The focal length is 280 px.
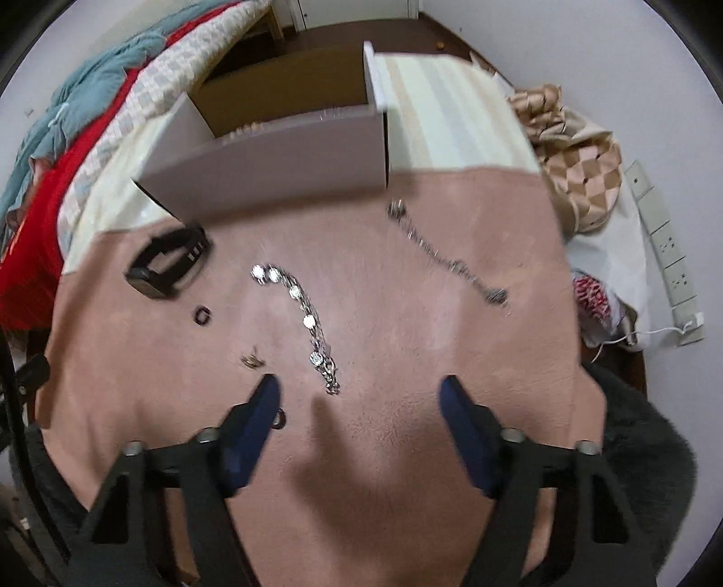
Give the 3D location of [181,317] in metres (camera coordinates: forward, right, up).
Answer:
(0.179, -0.134, -0.008)

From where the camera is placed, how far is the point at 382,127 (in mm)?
135

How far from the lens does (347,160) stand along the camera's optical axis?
161mm

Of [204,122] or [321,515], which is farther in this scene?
[204,122]

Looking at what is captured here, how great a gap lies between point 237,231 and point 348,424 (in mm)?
159

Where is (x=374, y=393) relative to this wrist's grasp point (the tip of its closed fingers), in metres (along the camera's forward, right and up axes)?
(0.023, 0.007, -0.013)

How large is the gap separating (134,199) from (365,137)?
0.255m

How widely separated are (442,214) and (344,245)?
71 millimetres

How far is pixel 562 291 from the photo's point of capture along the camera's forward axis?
15.6 centimetres

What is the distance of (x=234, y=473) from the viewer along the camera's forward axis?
64 mm

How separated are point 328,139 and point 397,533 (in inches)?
9.42

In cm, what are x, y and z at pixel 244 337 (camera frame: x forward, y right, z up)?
(17.0, -7.5, -2.0)

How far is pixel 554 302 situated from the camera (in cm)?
15.5

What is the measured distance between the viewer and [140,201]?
0.213 m

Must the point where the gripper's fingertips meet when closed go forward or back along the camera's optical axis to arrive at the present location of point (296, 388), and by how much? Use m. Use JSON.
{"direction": "forward", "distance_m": 0.028}

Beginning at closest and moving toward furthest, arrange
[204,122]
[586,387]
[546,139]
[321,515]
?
[321,515] → [586,387] → [204,122] → [546,139]

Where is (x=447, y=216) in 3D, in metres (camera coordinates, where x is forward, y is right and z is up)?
(0.179, 0.060, 0.063)

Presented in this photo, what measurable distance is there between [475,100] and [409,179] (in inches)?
5.65

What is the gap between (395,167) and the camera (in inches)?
7.68

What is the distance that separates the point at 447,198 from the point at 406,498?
199mm

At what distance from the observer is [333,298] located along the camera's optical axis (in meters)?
0.171

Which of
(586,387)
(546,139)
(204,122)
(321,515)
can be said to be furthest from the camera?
(546,139)

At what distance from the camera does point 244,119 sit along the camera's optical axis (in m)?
0.220

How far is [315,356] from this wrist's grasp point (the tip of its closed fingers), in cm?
4.3

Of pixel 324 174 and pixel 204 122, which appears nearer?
pixel 324 174

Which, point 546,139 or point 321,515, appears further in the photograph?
point 546,139

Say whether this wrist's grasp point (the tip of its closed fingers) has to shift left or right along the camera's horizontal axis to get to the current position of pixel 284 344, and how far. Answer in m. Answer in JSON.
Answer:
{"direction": "left", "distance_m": 0.047}
